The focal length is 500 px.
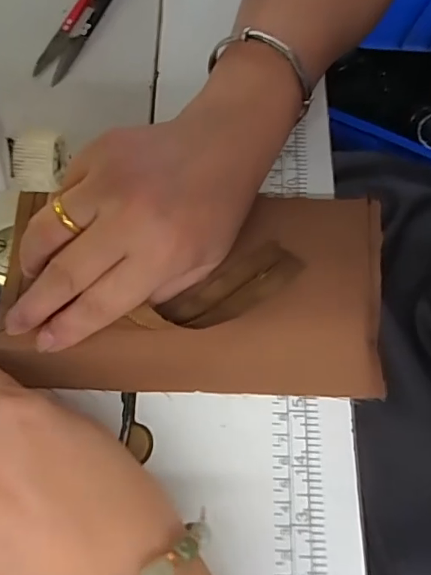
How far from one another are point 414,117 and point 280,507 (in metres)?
0.739

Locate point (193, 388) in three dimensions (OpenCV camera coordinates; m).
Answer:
(-0.012, 0.050, 0.261)

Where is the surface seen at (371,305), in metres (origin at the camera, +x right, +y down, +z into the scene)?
(0.087, 0.009, 0.282)

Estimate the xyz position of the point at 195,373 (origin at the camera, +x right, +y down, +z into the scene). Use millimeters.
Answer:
(-11, 43, 263)

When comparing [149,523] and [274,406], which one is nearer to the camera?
[149,523]

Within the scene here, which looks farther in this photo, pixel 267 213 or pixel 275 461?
pixel 267 213

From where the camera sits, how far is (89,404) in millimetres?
256

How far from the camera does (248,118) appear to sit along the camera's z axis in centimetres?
24.7

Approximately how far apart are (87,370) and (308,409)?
115mm

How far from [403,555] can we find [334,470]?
103 mm

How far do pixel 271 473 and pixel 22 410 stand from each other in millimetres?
124

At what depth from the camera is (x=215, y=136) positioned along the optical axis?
241 mm

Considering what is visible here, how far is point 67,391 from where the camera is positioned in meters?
0.257

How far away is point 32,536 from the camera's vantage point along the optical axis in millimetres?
182

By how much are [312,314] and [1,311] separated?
16.6 centimetres

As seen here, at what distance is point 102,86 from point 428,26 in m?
0.488

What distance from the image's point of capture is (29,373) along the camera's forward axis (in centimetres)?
25.6

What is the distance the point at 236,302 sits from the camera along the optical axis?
0.269 m

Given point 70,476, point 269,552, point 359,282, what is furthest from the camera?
point 359,282

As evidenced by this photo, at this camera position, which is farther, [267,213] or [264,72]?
[267,213]

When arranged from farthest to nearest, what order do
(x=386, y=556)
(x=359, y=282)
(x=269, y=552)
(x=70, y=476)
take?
(x=386, y=556), (x=359, y=282), (x=269, y=552), (x=70, y=476)

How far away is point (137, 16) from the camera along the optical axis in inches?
12.84

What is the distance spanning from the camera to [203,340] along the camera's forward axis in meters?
0.265
